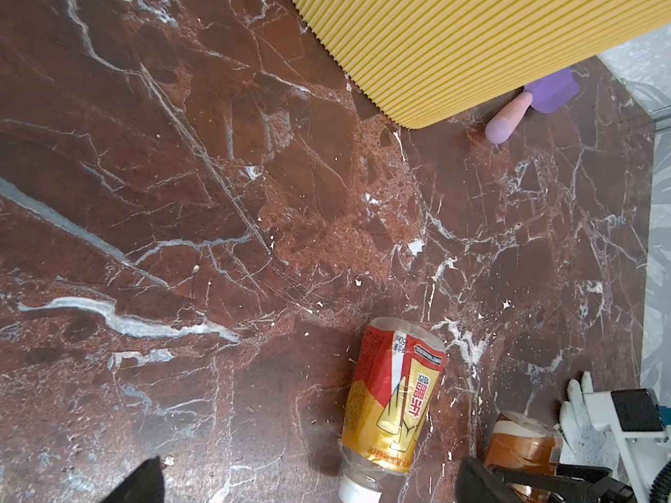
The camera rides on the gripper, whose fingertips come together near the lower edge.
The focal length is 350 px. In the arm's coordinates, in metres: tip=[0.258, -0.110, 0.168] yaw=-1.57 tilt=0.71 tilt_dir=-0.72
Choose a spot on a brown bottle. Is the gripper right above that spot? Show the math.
Brown bottle: pixel (524, 444)
Where the gripper would land: (187, 375)
Gap right in the picture ≈ 0.318 m
Gap up in the picture ≈ -0.090 m
Picture right, in the arm's axes = (cos(yaw), sin(yaw)) = (cos(-1.57), sin(-1.57)) = (0.001, -1.000)
Picture up, in the arm's axes = (-sin(yaw), cos(yaw)) = (1.000, 0.001)
Move = gap right · picture right + gap up · picture up = 0.318 · (0.001, -1.000) + (-0.090) · (1.000, 0.001) = (-0.090, -0.318) m
Goal = tip + move = (0.258, -0.110) + (-0.090, -0.318) = (0.168, -0.428) m
Distance to move = √((-0.090)² + (-0.318)²) = 0.330 m
Lined up (within 0.02 m)? 0.330 ≥ 0.02, so no
